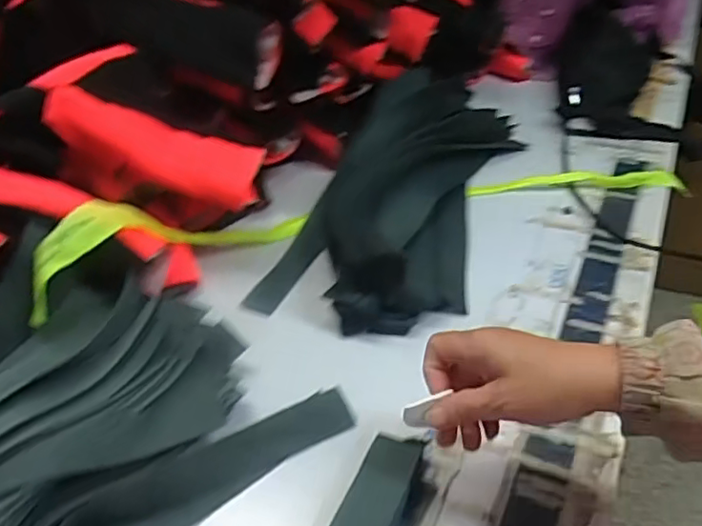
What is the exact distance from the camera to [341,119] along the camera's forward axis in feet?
2.663

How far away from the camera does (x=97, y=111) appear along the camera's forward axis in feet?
2.087

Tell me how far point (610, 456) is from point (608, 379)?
0.164 metres

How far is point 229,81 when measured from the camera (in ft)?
2.292

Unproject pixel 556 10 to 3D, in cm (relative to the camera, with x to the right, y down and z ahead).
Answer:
(32.1, -39.4, 96.5)

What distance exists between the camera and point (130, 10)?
0.731m

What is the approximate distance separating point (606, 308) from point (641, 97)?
17.46 inches

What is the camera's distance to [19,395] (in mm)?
517

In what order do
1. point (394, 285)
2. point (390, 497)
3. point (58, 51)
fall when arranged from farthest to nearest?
1. point (58, 51)
2. point (394, 285)
3. point (390, 497)

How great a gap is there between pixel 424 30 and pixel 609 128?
292mm

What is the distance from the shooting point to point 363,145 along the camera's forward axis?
0.775 metres

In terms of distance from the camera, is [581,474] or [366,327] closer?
[581,474]

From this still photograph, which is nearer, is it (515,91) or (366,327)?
(366,327)

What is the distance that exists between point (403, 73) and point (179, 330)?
48.9cm

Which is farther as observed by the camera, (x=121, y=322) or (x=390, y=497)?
(x=121, y=322)

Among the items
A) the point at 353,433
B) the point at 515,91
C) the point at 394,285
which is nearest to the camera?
the point at 353,433

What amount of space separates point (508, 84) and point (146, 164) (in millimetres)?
629

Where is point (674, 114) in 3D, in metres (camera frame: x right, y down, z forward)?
(0.457, -0.210, 0.872)

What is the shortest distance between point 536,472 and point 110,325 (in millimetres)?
396

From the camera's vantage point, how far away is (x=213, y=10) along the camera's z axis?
69.3 cm

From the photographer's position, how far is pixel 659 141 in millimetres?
829

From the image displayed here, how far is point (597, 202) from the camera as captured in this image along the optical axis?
76.5 centimetres

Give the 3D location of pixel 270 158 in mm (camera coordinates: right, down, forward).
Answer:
(-105, -136, 807)
